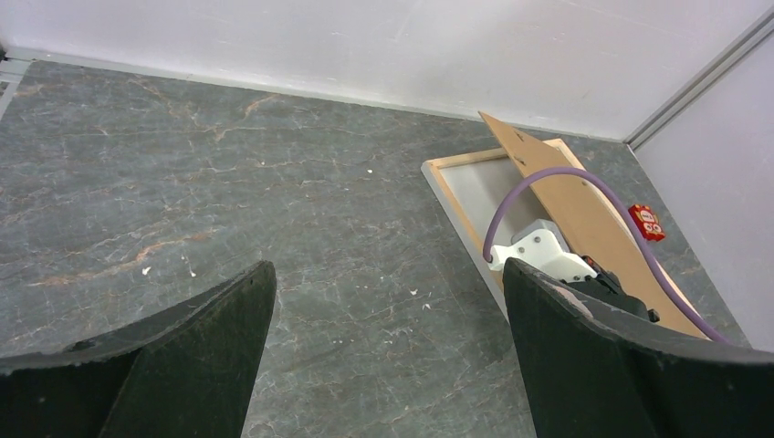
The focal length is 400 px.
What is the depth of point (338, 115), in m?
0.656
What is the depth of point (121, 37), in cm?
56.1
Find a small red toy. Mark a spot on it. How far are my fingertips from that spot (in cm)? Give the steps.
Where the fingertips would meet: pixel (388, 269), depth ≈ 14.9 cm
Small red toy: pixel (646, 219), depth ≈ 73.2 cm
Ahead = object depth - fingertip depth = 73.2 - 14.9 = 58.3 cm
Right of the fingertips ≈ 47.5 cm
Down from the fingertips ≈ -2.0 cm
Total distance = √(ahead² + right² + down²) = √(58.3² + 47.5² + (-2.0)²) = 75.2 cm
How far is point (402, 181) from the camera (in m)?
0.619
